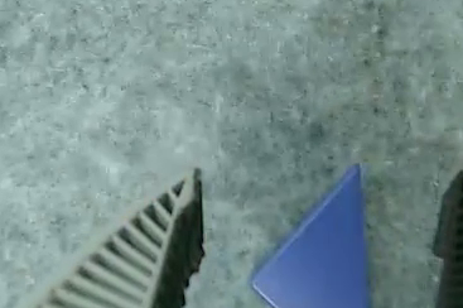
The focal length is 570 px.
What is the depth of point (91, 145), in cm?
17.6
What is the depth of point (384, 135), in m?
0.180
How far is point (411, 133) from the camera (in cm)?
18.0
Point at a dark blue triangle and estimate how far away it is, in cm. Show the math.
Pixel: (326, 283)
Edge pixels: (255, 289), (369, 281)
Span in pixels = √((369 − 255)² + (289 − 281)²) = 114 px
Physical span ≈ 3.3 cm
Distance from the camera = focal length × physical span / span in pixels = 570 × 3.3 / 114 = 16.5 cm
